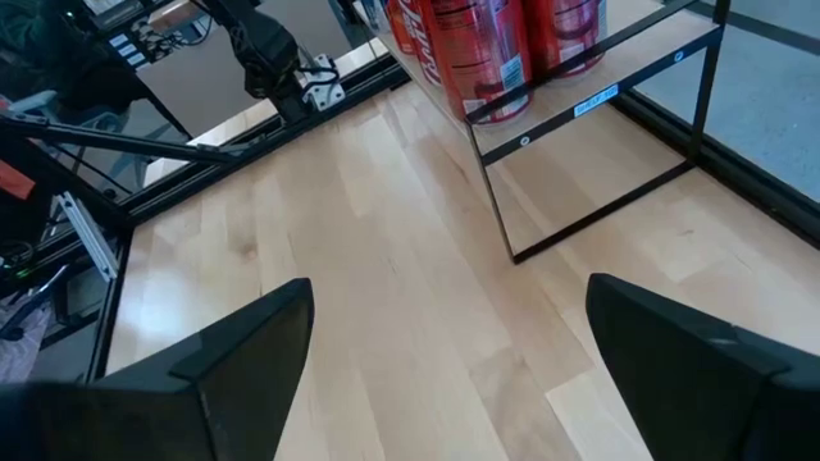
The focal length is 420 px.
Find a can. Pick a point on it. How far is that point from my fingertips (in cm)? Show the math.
Where the fingertips would meet: pixel (448, 301), depth ≈ 10.9 cm
Can: pixel (479, 31), depth ≈ 25.7 cm
Ahead = object depth − fingertip depth = 25.7 − 10.9 = 14.8 cm
Right of the fingertips ≈ 3.4 cm
Down from the fingertips ≈ -14.1 cm
Total distance = √(ahead² + right² + down²) = √(14.8² + 3.4² + (-14.1)²) = 20.7 cm
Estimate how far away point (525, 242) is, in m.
0.422
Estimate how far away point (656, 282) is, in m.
0.352
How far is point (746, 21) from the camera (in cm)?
173.3
